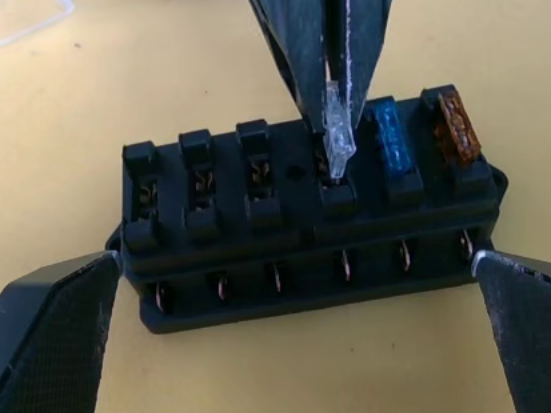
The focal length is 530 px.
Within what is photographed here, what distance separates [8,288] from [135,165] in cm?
6.4

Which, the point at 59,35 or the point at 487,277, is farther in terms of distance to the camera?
the point at 59,35

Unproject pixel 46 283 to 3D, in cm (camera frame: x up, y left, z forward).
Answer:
(-1.1, 3.4, 7.5)

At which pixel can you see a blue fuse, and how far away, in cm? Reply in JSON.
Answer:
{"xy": [388, 137], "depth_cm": 12.3}

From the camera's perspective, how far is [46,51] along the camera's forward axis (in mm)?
203

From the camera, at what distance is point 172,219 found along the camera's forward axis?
127mm

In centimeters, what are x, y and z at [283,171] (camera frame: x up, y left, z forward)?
(0.9, -0.2, 12.9)

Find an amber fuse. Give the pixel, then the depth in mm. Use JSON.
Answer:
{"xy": [455, 129], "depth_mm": 122}

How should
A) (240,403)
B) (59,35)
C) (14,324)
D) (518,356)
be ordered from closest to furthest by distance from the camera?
1. (14,324)
2. (518,356)
3. (240,403)
4. (59,35)

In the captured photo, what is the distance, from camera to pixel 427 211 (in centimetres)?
11.9

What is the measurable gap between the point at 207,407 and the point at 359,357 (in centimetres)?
3.8

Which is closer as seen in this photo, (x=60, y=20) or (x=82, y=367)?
(x=82, y=367)

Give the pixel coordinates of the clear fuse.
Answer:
[335,137]

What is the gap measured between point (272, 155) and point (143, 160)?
33 millimetres

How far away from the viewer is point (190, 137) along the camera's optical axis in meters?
0.133

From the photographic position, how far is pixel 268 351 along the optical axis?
130mm

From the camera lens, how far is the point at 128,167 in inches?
5.32

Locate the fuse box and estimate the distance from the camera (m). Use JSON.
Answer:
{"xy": [302, 228], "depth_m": 0.120}

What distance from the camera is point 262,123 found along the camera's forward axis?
132 mm

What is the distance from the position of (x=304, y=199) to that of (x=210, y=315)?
0.037 meters

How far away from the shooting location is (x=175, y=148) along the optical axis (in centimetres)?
14.0
